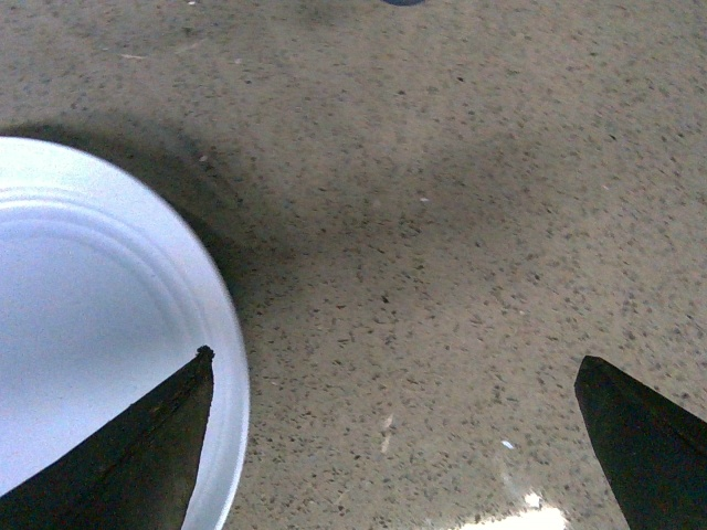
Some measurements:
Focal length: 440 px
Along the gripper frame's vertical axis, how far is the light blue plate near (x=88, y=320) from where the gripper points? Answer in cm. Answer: down 5.0
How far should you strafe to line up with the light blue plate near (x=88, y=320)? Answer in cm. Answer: left 12.9
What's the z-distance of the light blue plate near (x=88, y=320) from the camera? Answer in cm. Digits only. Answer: 19.9
